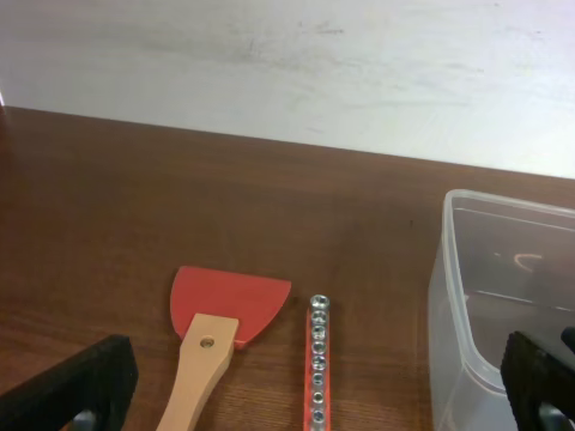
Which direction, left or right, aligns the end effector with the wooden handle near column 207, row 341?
left

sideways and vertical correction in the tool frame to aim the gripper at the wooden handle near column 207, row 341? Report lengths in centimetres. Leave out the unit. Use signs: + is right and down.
(-8.1, 13.0)

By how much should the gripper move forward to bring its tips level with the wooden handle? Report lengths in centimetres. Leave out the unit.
13.8

